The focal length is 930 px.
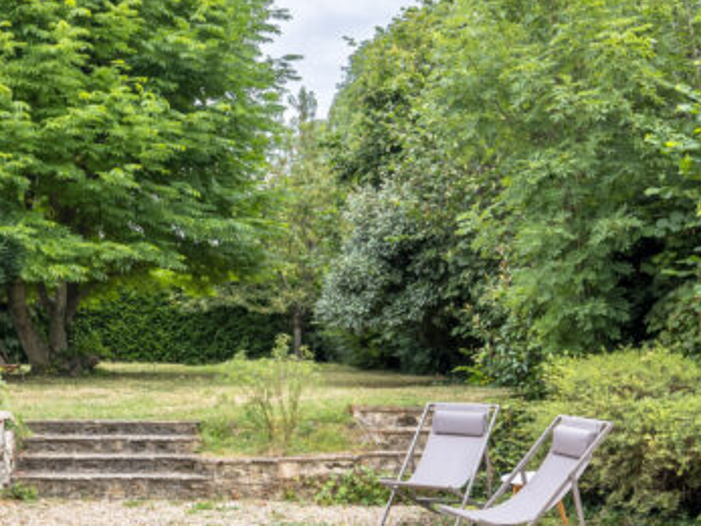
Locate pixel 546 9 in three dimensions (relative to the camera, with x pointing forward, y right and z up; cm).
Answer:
(987, 192, 253)

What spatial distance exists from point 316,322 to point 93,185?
24.0 feet

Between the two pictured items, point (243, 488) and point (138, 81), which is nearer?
point (243, 488)

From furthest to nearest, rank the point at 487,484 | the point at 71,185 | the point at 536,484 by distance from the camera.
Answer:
the point at 71,185 > the point at 487,484 > the point at 536,484

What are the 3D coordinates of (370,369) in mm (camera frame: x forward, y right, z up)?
(19820, 392, -2261)

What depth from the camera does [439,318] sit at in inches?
592

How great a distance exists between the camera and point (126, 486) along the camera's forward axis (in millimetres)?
8479

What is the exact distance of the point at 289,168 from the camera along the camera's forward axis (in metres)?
21.8

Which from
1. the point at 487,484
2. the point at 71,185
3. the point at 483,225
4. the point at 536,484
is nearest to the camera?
the point at 536,484

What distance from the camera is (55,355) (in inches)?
615

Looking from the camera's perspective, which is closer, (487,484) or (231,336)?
(487,484)

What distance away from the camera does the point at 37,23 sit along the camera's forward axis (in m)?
13.9

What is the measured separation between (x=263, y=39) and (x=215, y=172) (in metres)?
2.59

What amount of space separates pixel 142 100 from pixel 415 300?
17.0 ft

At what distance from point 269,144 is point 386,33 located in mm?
3894

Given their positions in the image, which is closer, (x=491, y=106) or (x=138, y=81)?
(x=491, y=106)

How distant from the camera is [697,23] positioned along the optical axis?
32.5ft

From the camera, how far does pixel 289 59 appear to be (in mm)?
16921

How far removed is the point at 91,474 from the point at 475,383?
24.5 ft

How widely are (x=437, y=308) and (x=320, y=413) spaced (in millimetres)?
5399

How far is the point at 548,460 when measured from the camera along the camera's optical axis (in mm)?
6912

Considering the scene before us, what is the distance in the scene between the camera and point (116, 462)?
29.0ft

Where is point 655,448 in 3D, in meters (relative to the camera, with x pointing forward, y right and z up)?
(7.06, 2.20, -1.36)
